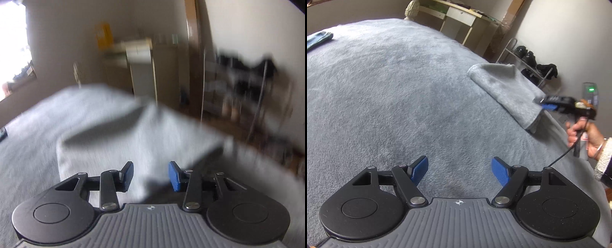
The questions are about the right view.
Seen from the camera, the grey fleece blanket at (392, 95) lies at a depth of 8 inches.
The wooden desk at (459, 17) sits 37 inches from the camera.
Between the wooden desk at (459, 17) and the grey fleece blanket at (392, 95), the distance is 44 inches.
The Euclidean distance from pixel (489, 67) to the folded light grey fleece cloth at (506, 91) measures 4 inches.
